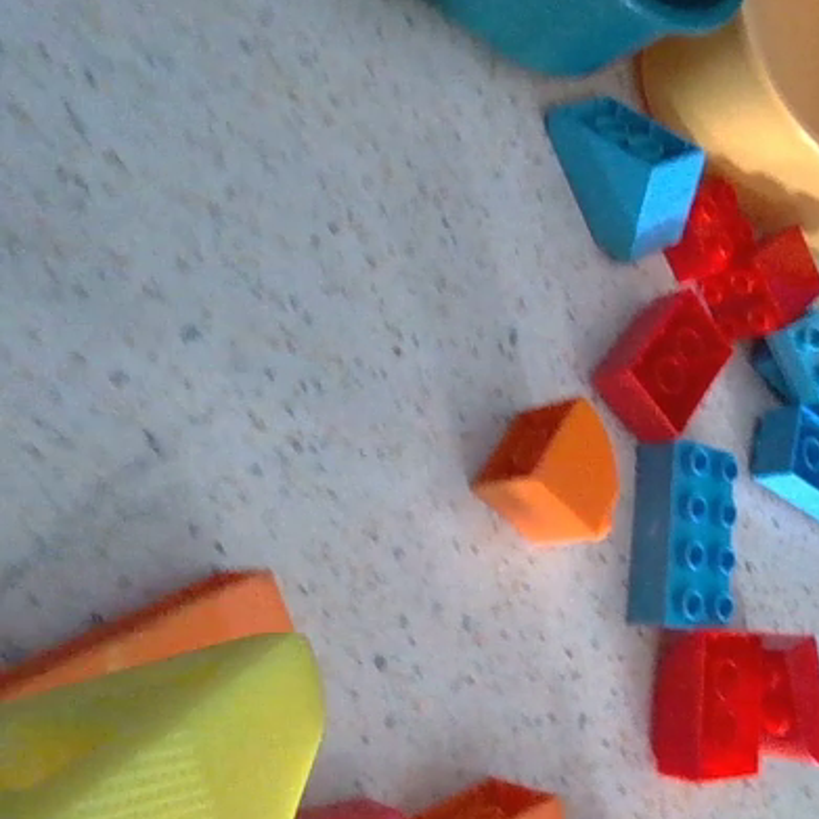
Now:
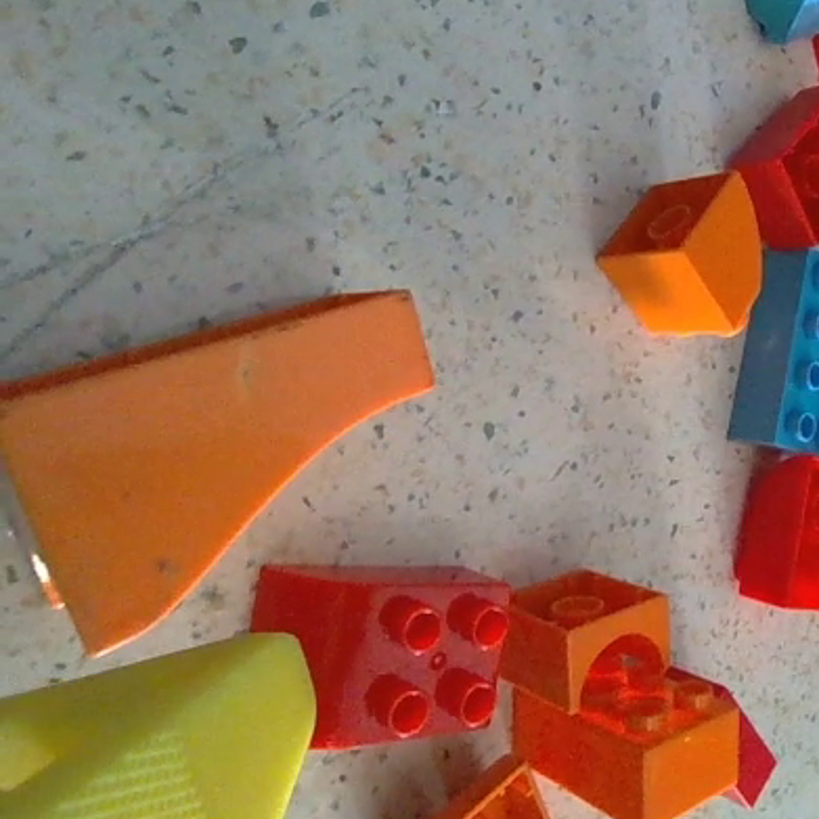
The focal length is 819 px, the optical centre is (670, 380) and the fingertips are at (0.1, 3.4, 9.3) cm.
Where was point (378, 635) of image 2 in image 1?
out of view
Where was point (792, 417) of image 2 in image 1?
[679, 598]
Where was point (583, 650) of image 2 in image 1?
out of view
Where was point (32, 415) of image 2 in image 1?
out of view
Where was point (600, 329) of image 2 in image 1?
[482, 549]
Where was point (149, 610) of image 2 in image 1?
out of view
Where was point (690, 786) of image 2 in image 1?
out of view
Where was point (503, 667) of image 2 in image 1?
out of view
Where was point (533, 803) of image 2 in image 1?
out of view
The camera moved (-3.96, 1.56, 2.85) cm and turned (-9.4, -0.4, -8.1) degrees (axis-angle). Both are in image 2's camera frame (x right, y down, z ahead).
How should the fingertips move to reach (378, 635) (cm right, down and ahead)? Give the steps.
Same point in image 1: out of view, so can't triangulate
Depth ≈ 15.8 cm
Right of the camera = (x − centre x) × depth ÷ focal length = (378 − 670) × 15.8 ÷ 819 = -5.6 cm
Down from the camera = (y − centre y) × depth ÷ focal length = (635 − 380) × 15.8 ÷ 819 = 4.9 cm
From the fingertips = (right, down, depth) − fingertips = (-5.6, 4.9, 15.8) − (0.1, 3.4, 9.3) = (-5.7, 1.5, 6.5) cm
Between the fingers? no
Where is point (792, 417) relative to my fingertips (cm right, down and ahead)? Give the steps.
Same point in image 1: (679, 598)
Lens distortion: small
Corrected for the turn = (679, 598) rotated by (9.4, 0.4, 8.1) degrees = (664, 459)
Shift in x = 664 − 792 = -128 px
Pixels from centre = 664 − 670 = -6 px
Depth = (focal length × move right − pixels from centre × move ahead) ÷ shift = (819 × (-3.96) − (-6) × 2.85) ÷ (-128) = (-3243.24 − (-17.1)) ÷ (-128) = -3226.14 ÷ (-128) = 25.2 cm
Right of the camera = (x − centre x) × depth ÷ focal length = (792 − 670) × 25.2 ÷ 819 = 3.8 cm
Down from the camera = (y − centre y) × depth ÷ focal length = (417 − 380) × 25.2 ÷ 819 = 1.1 cm
From the fingertips = (right, down, depth) − fingertips = (3.8, 1.1, 25.2) − (0.1, 3.4, 9.3) = (3.7, -2.3, 15.9) cm
Between the fingers? no
